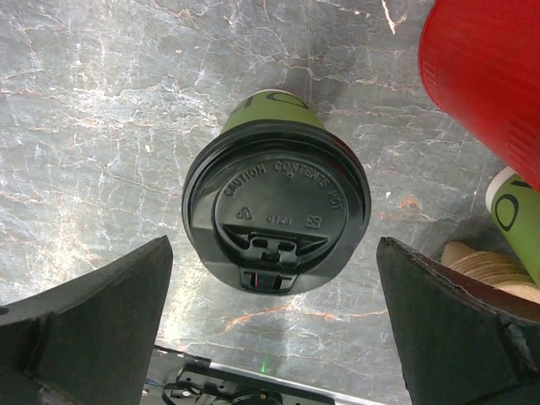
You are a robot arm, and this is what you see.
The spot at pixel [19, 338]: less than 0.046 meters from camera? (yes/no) No.
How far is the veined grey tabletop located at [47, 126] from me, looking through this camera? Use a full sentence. The veined grey tabletop located at [47, 126] has a depth from the camera of 0.262 meters.
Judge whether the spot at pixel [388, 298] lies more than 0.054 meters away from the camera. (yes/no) Yes.
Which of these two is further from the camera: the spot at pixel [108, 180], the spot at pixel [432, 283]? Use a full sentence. Comparing how far the spot at pixel [108, 180] and the spot at pixel [432, 283] are from the camera, the farther is the spot at pixel [108, 180].
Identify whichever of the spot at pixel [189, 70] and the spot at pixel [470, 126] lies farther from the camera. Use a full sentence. Of the spot at pixel [189, 70] and the spot at pixel [470, 126], the camera is farther from the spot at pixel [189, 70].
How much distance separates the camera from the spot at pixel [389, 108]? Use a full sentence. The spot at pixel [389, 108] is at a depth of 0.257 meters.
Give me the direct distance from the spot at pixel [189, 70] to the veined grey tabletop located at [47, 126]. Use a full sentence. The segment joining the spot at pixel [189, 70] and the veined grey tabletop located at [47, 126] has a length of 0.112 meters.
